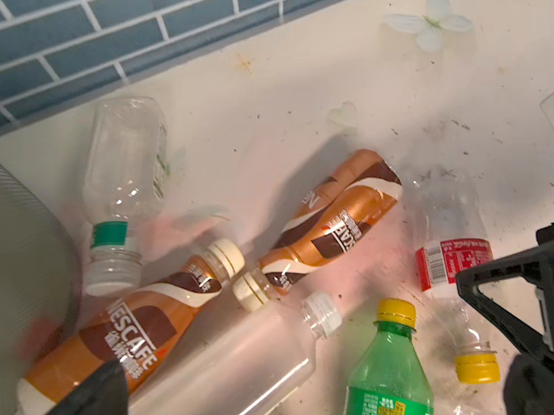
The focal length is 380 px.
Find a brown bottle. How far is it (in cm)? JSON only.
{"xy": [132, 335], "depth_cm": 26.8}
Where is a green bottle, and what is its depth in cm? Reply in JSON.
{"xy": [388, 407], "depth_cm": 25.1}
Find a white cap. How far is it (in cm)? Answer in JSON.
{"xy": [319, 307], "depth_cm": 29.7}
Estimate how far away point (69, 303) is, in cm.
31.8
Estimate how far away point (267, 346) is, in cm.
27.4
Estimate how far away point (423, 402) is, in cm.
25.9
